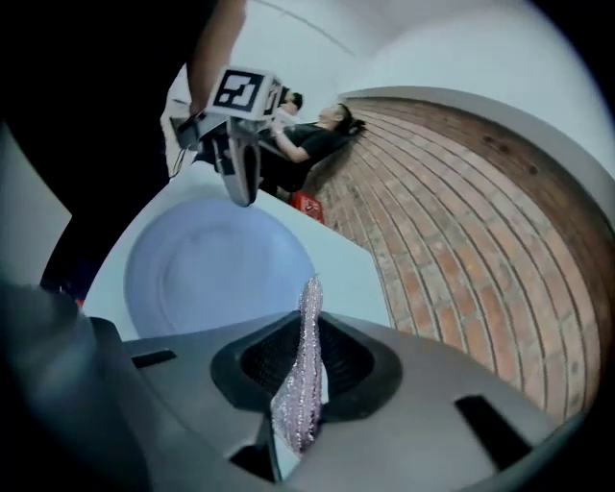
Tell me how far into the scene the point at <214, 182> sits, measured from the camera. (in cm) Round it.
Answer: about 25 cm
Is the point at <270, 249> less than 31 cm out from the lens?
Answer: yes
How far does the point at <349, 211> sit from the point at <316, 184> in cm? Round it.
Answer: about 62 cm
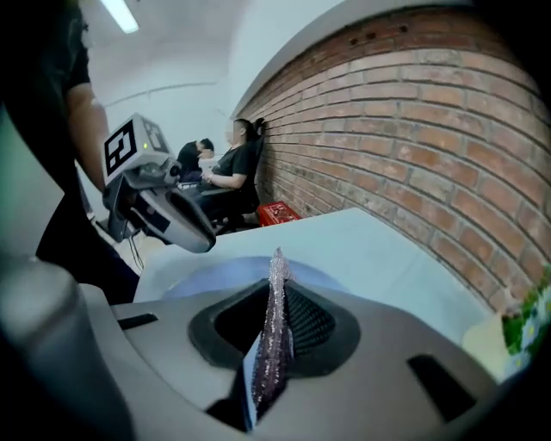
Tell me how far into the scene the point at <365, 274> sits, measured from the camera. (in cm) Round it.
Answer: about 19 cm
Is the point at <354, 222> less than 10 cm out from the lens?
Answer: no
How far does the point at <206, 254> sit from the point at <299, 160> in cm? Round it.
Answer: about 65 cm
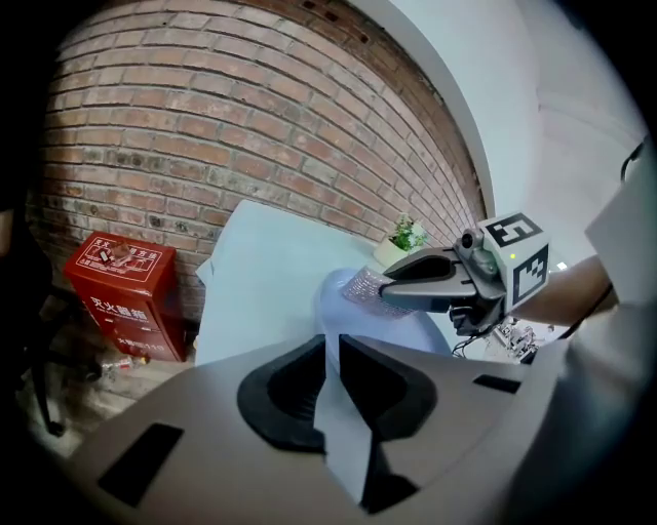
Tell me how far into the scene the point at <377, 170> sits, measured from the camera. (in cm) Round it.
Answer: about 50 cm
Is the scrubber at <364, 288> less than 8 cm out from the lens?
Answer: no
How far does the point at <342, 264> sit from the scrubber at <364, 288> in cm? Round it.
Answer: about 18 cm
